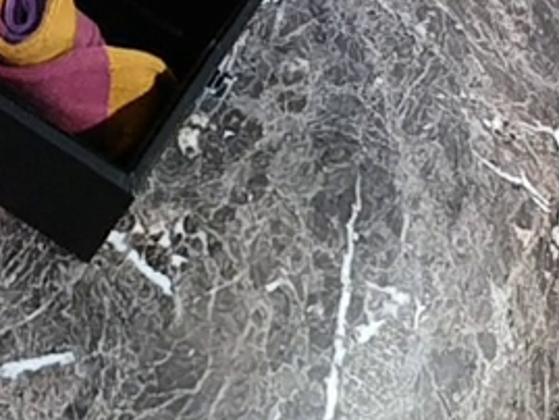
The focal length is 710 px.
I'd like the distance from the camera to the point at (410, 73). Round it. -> 45 centimeters
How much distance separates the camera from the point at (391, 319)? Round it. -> 37 centimeters
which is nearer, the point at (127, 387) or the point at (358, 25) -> The point at (127, 387)
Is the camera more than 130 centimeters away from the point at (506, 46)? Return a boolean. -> False
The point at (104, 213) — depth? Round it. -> 26 centimeters
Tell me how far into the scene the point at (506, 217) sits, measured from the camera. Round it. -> 44 centimeters
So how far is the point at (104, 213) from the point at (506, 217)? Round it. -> 27 centimeters
